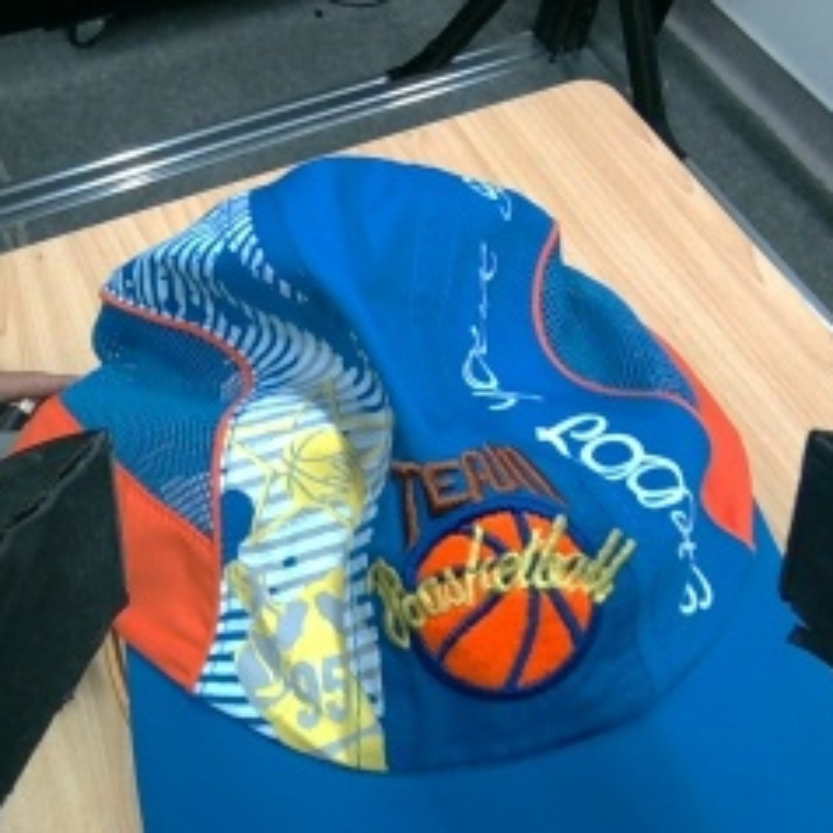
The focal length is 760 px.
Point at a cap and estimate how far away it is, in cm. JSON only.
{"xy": [453, 624], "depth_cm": 12.5}
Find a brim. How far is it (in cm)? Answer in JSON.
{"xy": [740, 757], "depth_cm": 14.0}
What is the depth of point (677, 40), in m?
1.593
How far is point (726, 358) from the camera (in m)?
0.475
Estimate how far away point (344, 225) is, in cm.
15.1
